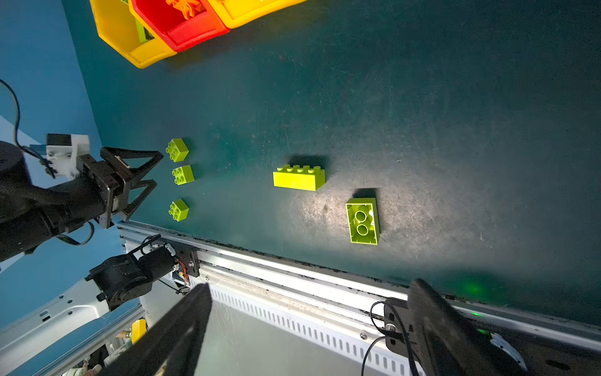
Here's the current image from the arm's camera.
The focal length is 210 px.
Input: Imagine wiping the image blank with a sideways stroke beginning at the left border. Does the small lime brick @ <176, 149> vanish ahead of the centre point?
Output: yes
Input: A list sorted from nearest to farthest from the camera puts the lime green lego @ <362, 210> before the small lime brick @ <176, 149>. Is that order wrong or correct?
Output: correct
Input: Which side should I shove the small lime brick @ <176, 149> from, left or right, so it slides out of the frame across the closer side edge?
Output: right
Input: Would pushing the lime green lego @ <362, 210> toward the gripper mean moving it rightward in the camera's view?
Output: no
